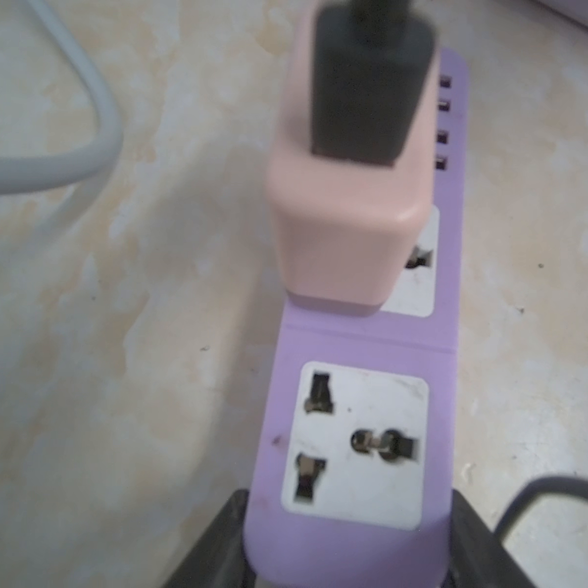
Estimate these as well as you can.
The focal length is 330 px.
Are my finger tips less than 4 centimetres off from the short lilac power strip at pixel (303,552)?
Yes.

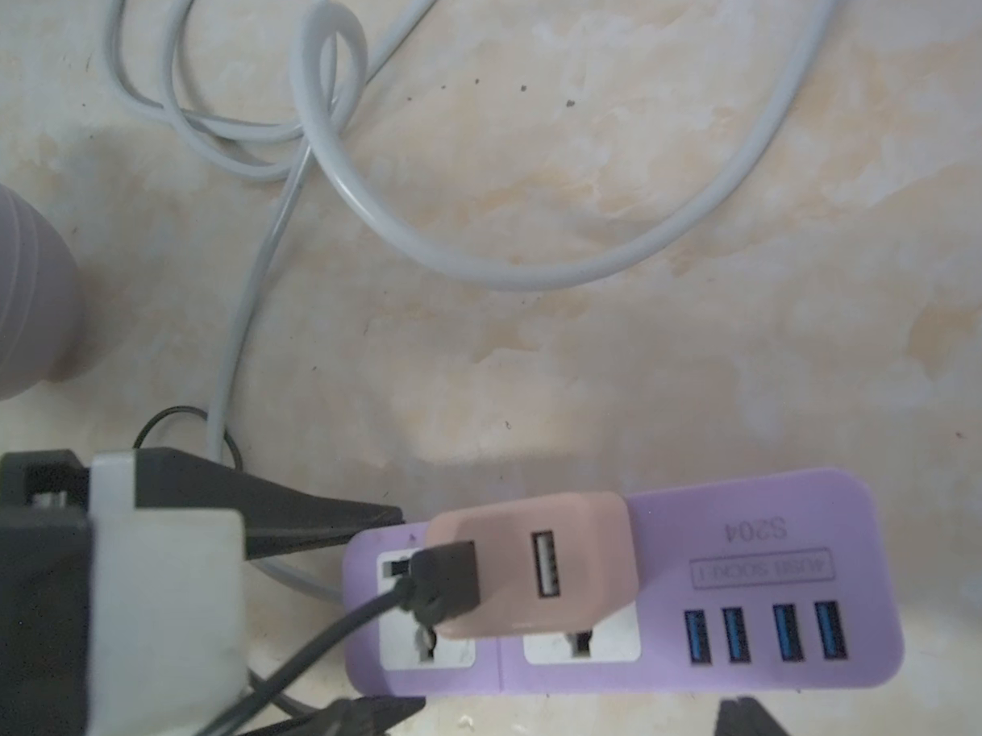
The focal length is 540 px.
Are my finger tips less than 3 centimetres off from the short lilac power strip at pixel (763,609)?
No.

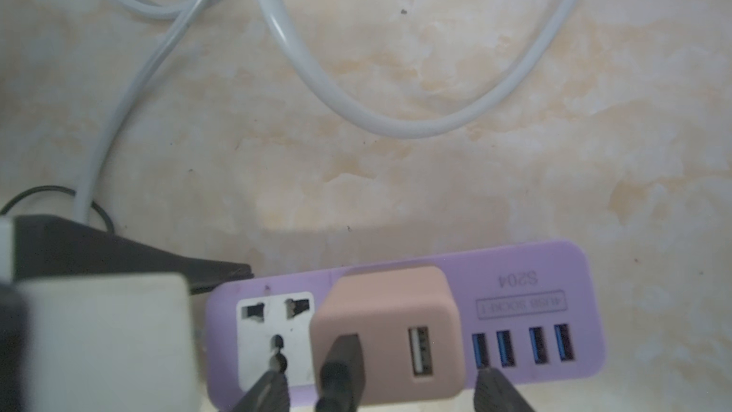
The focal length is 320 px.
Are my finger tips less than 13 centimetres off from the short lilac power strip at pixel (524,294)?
Yes.

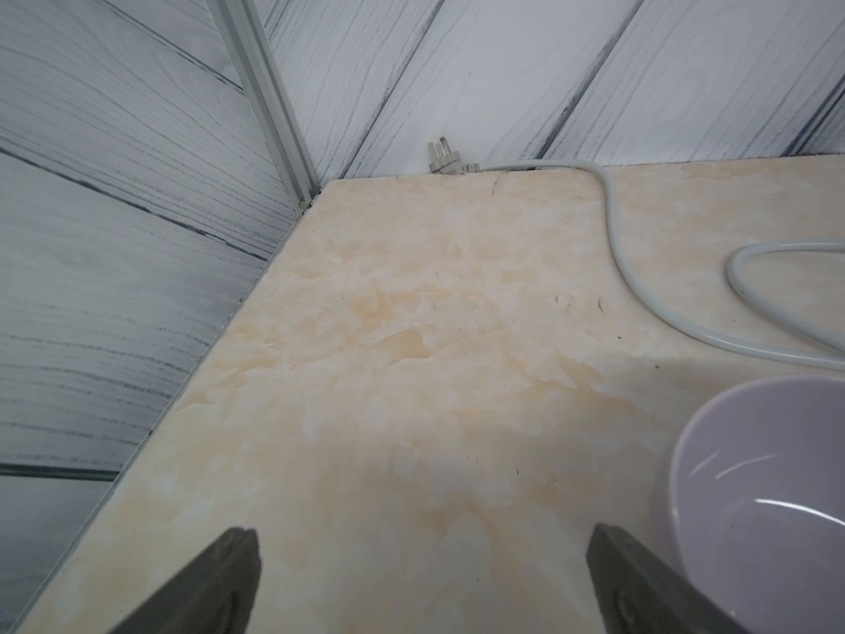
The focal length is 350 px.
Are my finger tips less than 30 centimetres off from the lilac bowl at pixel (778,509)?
Yes.

